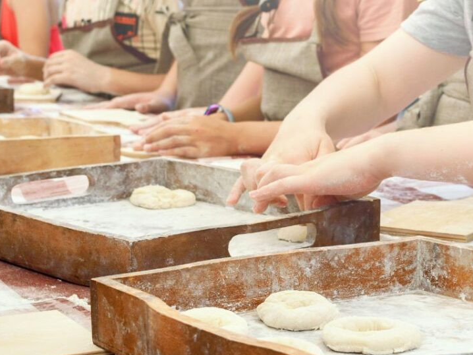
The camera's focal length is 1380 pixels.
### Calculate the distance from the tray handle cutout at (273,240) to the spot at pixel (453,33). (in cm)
41.8 centimetres

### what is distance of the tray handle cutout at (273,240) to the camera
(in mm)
1473 millimetres

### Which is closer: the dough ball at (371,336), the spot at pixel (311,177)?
The dough ball at (371,336)

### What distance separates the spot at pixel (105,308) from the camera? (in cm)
111.2 centimetres

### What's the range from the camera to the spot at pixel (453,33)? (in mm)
1719 millimetres

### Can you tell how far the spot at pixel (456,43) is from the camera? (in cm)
173.0 centimetres

